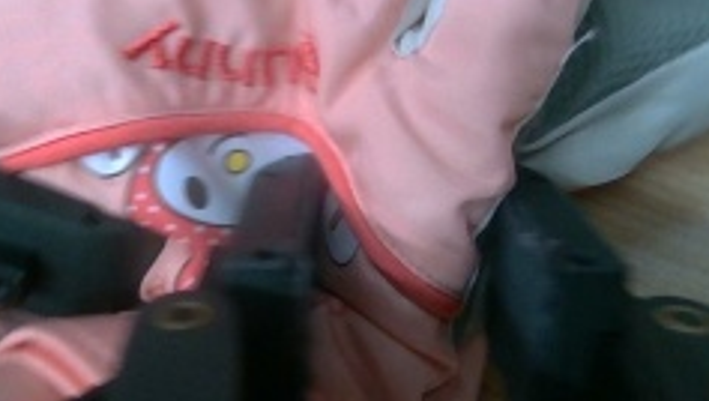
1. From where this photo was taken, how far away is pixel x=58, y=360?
About 0.083m from the camera.
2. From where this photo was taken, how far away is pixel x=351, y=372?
About 0.087m from the camera.
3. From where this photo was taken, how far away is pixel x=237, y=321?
About 0.070m from the camera.
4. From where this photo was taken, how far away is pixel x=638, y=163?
About 0.110m from the camera.
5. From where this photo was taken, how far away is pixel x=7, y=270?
About 0.082m from the camera.
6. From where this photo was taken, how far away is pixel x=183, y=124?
About 0.093m from the camera.
